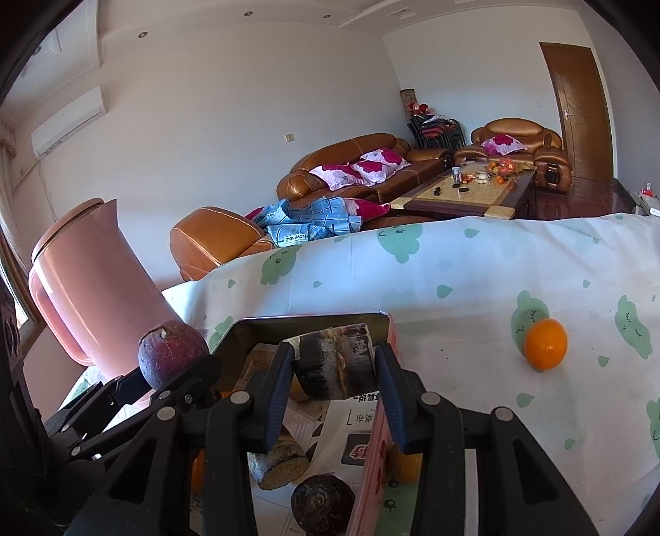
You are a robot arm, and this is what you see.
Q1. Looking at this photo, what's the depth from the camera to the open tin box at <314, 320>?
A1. 203 mm

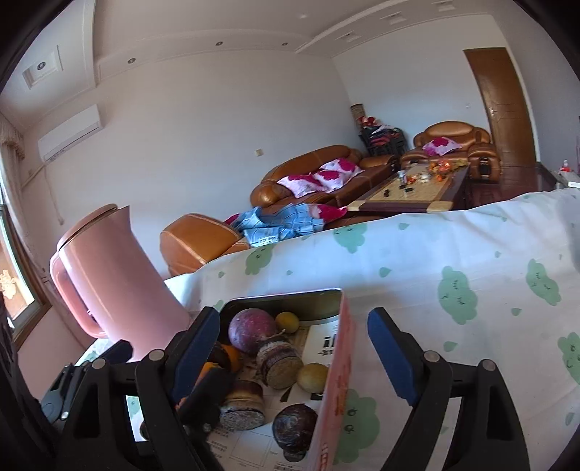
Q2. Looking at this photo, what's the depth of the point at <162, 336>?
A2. 255 mm

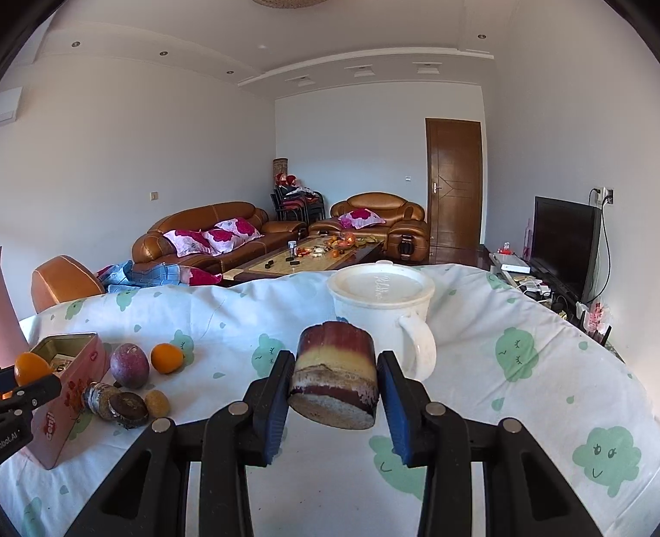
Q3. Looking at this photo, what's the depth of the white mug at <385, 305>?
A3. 200 mm

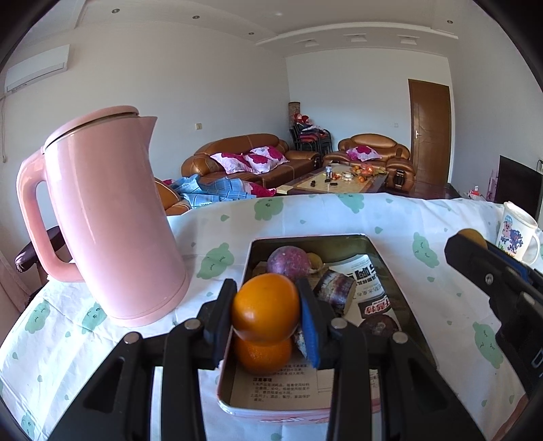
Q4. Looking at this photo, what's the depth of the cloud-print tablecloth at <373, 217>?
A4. 294 mm

